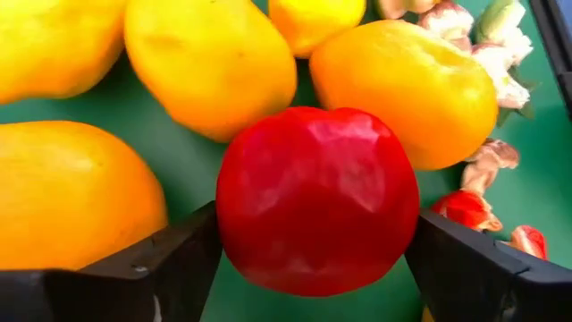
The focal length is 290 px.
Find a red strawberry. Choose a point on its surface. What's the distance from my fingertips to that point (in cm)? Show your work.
Where the fingertips would meet: at (314, 214), depth ≈ 11.0 cm
Red strawberry: at (317, 201), depth ≈ 7.4 cm
Forward = object depth - fingertip depth = 7.4 - 11.0 = -3.6 cm
Right of the fingertips ≈ -0.3 cm
Down from the fingertips ≈ -0.9 cm
Straight-line distance = sqrt(forward^2 + right^2 + down^2) = sqrt((-3.6)^2 + (-0.3)^2 + (-0.9)^2) = 3.7 cm
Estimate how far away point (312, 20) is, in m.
0.121
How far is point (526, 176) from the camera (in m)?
0.158
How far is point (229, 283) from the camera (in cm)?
13.1
